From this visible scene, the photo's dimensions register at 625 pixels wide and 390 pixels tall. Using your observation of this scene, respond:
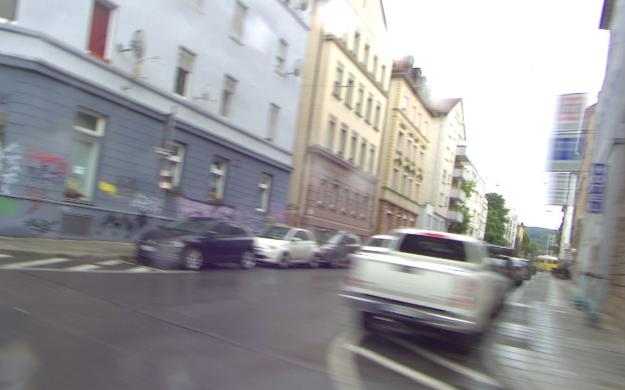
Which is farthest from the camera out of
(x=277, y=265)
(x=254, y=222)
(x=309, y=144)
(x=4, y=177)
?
(x=309, y=144)

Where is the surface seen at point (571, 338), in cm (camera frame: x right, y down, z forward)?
(507, 273, 927)

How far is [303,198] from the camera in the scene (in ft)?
90.2

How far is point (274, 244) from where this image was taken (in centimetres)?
1613

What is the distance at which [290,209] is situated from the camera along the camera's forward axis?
2773 centimetres

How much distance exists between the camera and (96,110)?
13842 mm

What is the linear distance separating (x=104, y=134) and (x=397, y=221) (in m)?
32.8

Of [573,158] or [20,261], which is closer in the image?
[573,158]

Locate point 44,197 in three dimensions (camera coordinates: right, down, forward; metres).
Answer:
(-7.56, 0.05, 12.49)

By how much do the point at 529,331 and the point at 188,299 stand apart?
22.3 feet

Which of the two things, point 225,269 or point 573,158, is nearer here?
point 573,158

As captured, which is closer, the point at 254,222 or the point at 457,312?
the point at 457,312

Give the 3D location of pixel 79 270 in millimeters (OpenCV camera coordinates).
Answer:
(-5030, 1568, 9537)

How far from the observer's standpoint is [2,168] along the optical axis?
11.8m

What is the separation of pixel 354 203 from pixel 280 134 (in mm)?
11905

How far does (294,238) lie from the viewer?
1805cm

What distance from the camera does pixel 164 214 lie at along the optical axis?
16651 millimetres

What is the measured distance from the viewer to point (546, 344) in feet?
26.9

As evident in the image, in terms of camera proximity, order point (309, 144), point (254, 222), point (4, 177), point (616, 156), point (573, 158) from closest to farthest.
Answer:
point (573, 158)
point (4, 177)
point (616, 156)
point (254, 222)
point (309, 144)

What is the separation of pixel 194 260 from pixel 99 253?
2532 mm

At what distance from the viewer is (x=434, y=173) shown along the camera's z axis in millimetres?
56310

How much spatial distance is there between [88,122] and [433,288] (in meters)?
12.4

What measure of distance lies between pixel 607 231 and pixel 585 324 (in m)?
8.17
